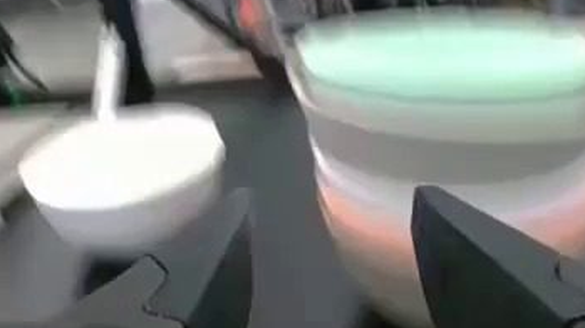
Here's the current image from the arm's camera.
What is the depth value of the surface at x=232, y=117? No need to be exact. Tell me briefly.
Estimated at 27 inches.
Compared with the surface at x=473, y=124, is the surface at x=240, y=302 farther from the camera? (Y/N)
N
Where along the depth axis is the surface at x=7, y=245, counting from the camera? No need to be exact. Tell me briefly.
Roughly 19 inches.
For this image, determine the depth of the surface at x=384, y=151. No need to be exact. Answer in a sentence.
It's 9 inches away.
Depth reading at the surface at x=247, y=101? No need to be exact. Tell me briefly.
About 29 inches.
